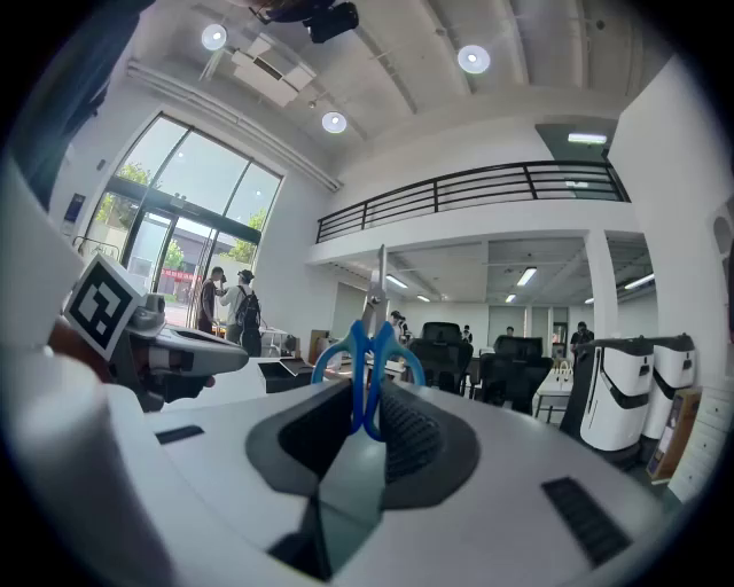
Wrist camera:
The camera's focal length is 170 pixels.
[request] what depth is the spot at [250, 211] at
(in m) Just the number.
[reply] 3.128
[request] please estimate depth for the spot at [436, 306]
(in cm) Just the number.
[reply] 612.9
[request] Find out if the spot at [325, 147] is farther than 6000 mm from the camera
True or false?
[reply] false
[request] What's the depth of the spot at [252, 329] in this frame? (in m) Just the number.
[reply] 1.936
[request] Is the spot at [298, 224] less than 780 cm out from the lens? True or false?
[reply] true
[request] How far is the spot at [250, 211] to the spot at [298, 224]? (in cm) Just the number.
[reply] 114.8
